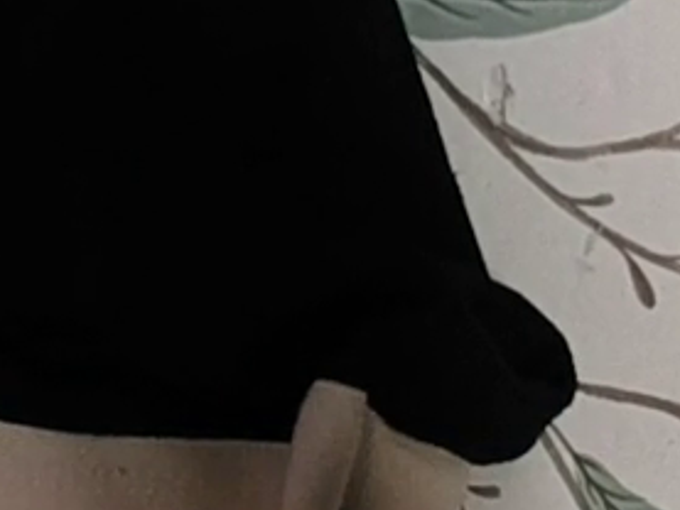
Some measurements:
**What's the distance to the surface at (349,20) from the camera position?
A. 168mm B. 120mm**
B

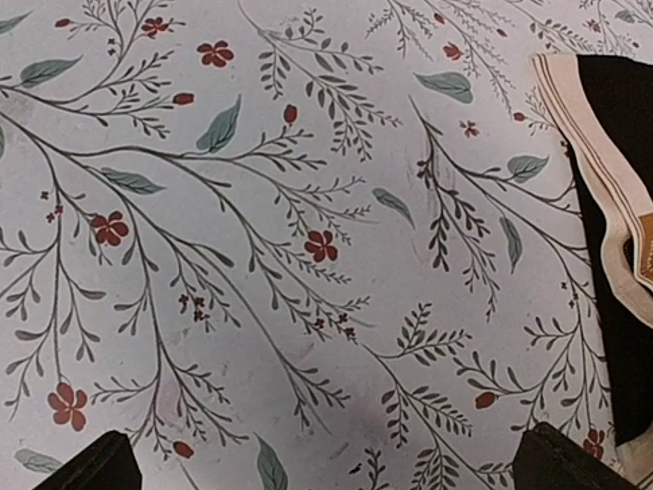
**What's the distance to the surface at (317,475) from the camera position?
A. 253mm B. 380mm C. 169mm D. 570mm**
C

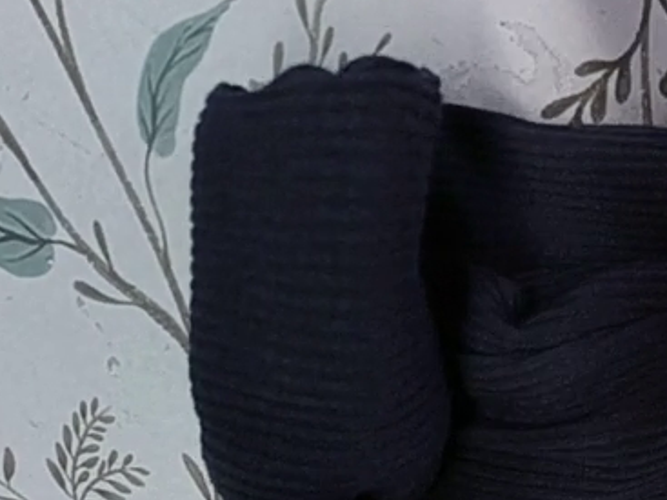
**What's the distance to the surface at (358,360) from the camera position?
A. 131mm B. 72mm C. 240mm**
B

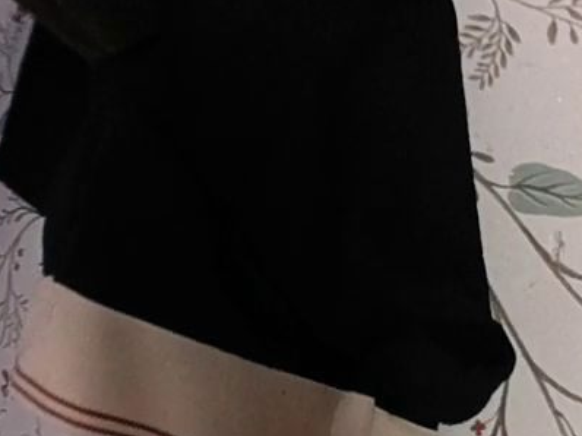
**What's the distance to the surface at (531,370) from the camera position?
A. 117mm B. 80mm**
A

